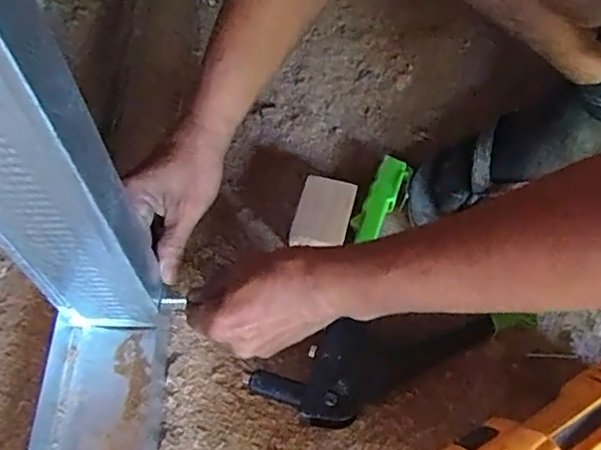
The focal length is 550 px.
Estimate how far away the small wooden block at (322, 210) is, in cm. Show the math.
Endpoints: (331, 178), (314, 246)
Actual size ≈ 6.2 cm
Apparent size = √((331 − 314)² + (246 − 178)²) = 70 px
Distance = focal length × actual size / apparent size = 550 × 6.2 / 70 = 48.7 cm
